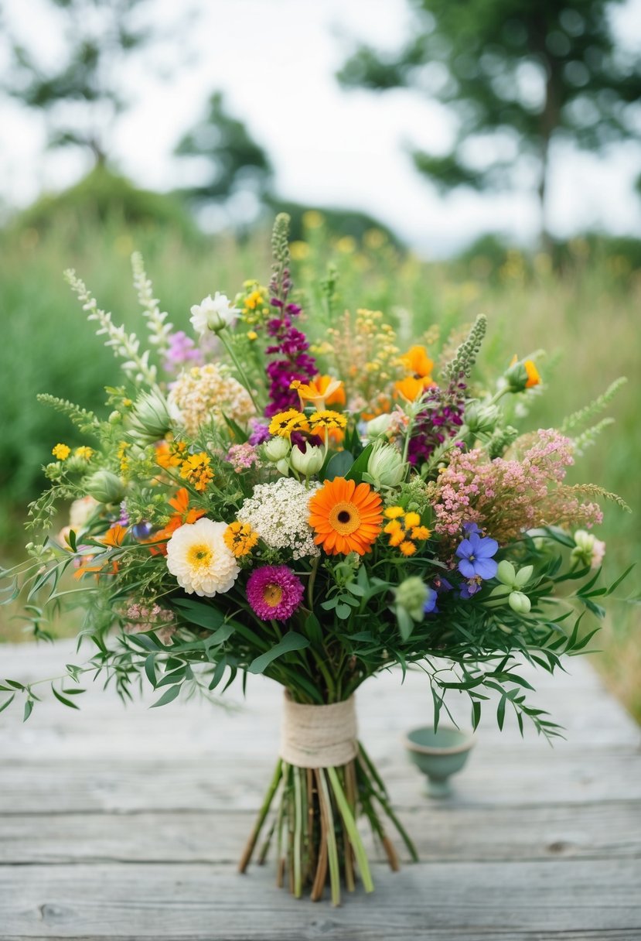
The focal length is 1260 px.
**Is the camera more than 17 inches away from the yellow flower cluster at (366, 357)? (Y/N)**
Y

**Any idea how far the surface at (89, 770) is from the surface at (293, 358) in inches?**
Roughly 16.7 inches in a straight line.

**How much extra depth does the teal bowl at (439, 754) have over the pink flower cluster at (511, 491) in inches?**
Approximately 8.1 inches.

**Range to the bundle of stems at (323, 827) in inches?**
Roughly 33.6 inches.

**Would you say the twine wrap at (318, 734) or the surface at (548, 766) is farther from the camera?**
It would be the surface at (548, 766).

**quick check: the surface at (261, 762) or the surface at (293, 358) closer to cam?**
the surface at (293, 358)

